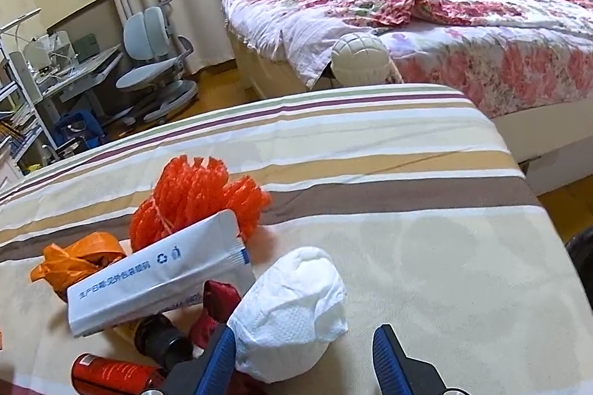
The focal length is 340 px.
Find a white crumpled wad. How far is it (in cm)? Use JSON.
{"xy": [291, 316], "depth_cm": 11.5}
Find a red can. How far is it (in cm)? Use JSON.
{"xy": [111, 374], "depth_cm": 12.7}
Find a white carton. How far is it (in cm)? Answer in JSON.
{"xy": [160, 274], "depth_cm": 14.3}
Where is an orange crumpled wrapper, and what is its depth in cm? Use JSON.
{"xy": [77, 260], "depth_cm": 17.0}
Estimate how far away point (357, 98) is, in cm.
30.6
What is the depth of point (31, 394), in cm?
14.8
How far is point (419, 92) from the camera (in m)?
0.299
